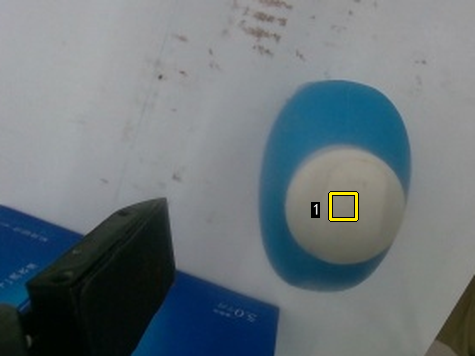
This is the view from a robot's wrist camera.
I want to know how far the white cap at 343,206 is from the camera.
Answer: 0.092 m
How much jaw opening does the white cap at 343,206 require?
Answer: 0.032 m
